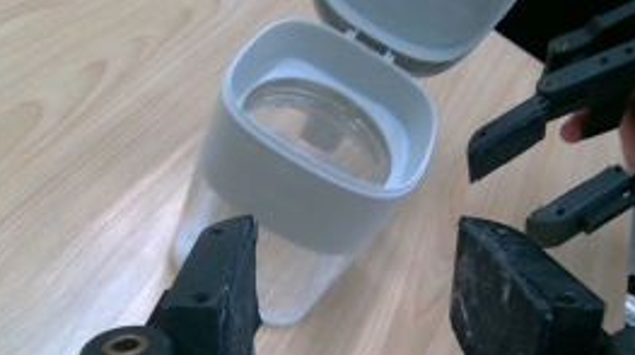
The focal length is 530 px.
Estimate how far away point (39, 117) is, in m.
0.259
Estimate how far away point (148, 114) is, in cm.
28.5
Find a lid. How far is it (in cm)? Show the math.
Pixel: (423, 8)
Endpoints: (322, 18), (500, 18)
Apparent size = 500 - 322 = 178 px
Physical size ≈ 6.8 cm
Depth = focal length · physical size / apparent size = 530 · 6.8 / 178 = 20.2 cm
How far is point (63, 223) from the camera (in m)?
0.233
